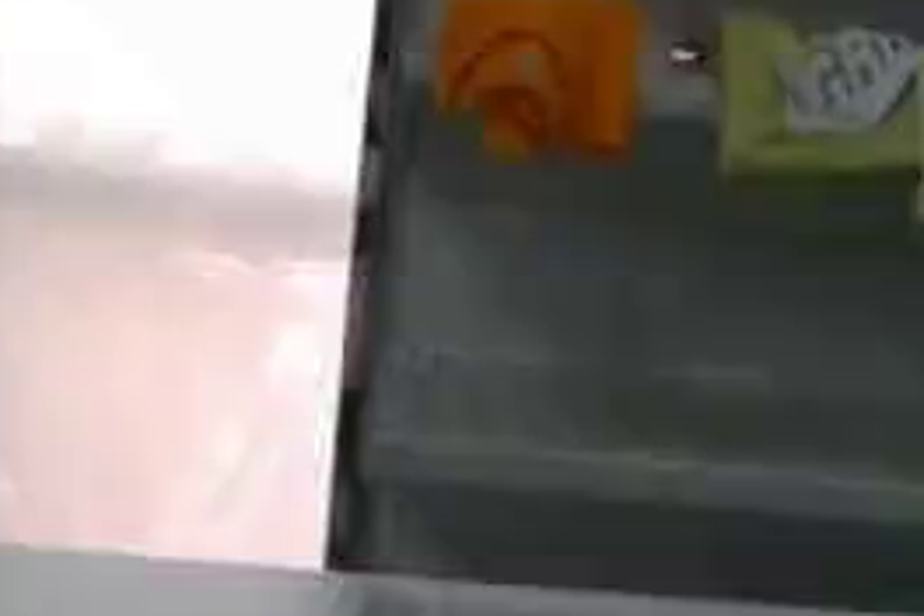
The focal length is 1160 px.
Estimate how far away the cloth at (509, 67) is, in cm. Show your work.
Real size ≈ 17.6 cm
Edge pixels: (439, 64), (635, 74)
Size in pixels = √((635 − 439)² + (74 − 64)²) = 196 px
Distance from the camera = focal length × real size / size in pixels = 1160 × 17.6 / 196 = 104.2 cm
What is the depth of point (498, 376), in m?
1.412
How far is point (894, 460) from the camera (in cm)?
125.0
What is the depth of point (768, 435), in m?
1.281
